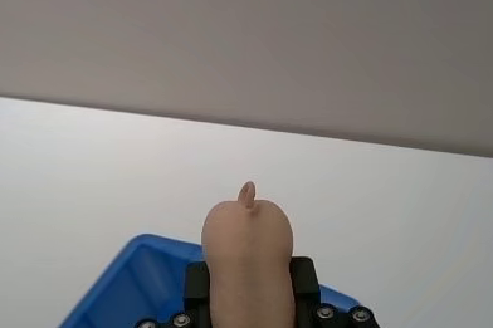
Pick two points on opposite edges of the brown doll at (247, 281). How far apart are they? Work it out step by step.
True size ≈ 2.6 cm
Edge pixels: (210, 284), (289, 278)
Size in the image = √((289 − 210)² + (284 − 278)²) = 79 px
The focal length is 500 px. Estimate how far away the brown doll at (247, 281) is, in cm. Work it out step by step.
Depth = focal length × true size ÷ size in the image = 500 × 2.6 ÷ 79 = 16.5 cm
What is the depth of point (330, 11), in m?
0.43
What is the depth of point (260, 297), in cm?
15.4
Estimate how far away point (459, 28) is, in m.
0.39
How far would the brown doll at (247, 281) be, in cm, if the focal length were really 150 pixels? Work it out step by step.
Depth = focal length × true size ÷ size in the image = 150 × 2.6 ÷ 79 = 4.9 cm
